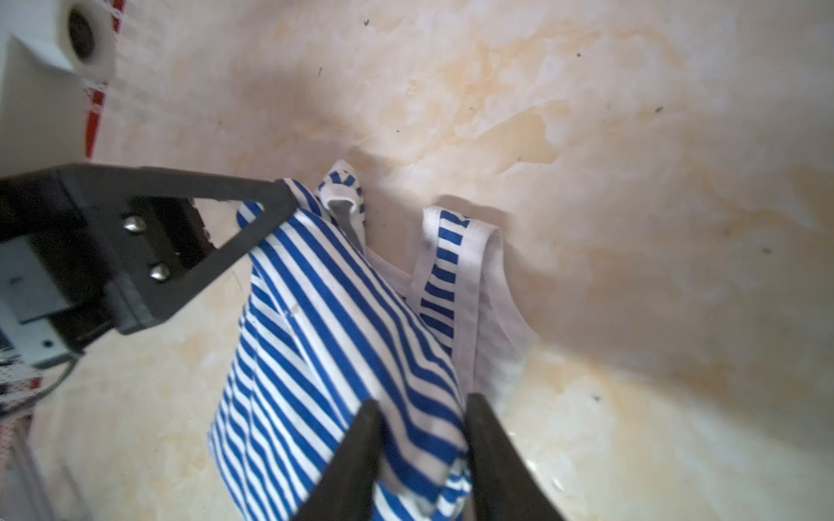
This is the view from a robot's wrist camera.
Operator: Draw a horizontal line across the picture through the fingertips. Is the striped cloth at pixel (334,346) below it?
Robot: No.
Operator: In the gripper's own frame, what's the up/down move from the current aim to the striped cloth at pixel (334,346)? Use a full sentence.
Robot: In the tool frame, the up-or-down offset from the tool line to the striped cloth at pixel (334,346) is 0.7 centimeters up.
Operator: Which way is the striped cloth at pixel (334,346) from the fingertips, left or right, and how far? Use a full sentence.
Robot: The TCP must translate sideways to align with the striped cloth at pixel (334,346), by 3.2 centimeters to the left.
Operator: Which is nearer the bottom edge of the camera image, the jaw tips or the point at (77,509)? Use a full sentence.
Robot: The point at (77,509) is closer to the bottom edge than the jaw tips.
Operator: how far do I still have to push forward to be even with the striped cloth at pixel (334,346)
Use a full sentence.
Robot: Ignoring sideways offset, the striped cloth at pixel (334,346) is ahead of the fingertips along the tool axis by 2.4 centimeters.
